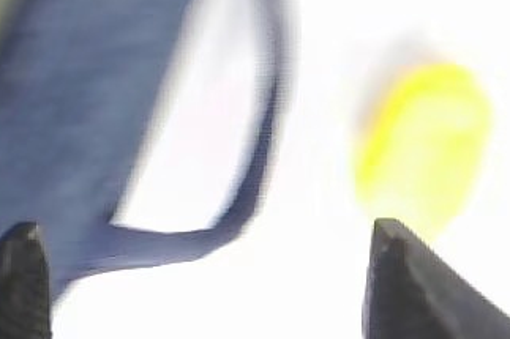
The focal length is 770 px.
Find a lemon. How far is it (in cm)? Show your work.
Location: (422, 150)
Edges: (370, 117), (479, 172)
Size in pixels = sqrt((479 - 370)^2 + (172 - 117)^2) = 122 px
Actual size: about 4.8 cm
Distance from the camera = focal length * actual size / size in pixels = 770 * 4.8 / 122 = 30.3 cm
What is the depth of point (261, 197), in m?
0.36
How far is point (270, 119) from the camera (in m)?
0.35
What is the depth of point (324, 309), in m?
0.34
